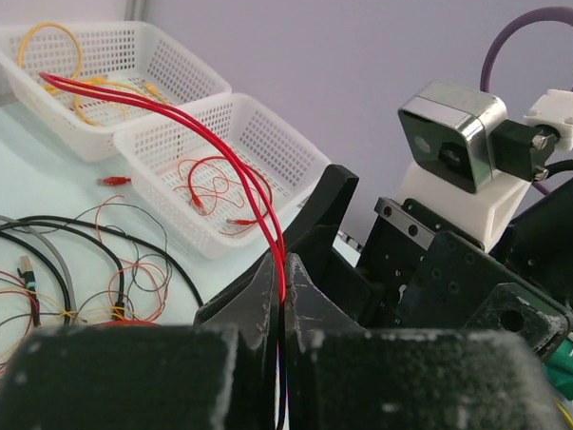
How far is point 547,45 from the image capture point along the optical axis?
530 mm

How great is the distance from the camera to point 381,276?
8.41 inches

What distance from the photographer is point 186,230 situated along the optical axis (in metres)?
0.568

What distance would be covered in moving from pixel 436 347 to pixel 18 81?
26.06 inches

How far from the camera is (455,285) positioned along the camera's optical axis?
16.3 centimetres

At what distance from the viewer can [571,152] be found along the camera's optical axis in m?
0.577

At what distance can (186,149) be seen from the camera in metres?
0.711

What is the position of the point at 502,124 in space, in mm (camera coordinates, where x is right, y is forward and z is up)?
(89, 151, 37)

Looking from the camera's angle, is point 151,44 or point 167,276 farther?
point 151,44

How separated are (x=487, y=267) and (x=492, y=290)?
0.010 m

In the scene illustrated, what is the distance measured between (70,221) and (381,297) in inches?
19.26

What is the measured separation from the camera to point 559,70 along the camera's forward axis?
54.0 centimetres

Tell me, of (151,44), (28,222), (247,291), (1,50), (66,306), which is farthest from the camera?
(151,44)

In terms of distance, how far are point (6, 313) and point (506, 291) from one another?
0.514m

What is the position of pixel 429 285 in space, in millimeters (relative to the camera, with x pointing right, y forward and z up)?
(67, 173, -33)

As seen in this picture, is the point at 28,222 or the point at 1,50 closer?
the point at 28,222

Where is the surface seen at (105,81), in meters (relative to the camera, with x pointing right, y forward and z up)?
(-0.364, 0.744, 0.269)

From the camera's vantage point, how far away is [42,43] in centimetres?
62.5

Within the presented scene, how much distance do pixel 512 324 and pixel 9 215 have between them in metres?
0.595

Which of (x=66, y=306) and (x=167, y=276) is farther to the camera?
(x=167, y=276)

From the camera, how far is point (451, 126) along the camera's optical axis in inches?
5.91

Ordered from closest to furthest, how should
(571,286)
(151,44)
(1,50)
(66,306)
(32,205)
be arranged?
(571,286) < (66,306) < (32,205) < (1,50) < (151,44)

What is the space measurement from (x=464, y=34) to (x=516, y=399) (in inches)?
26.08
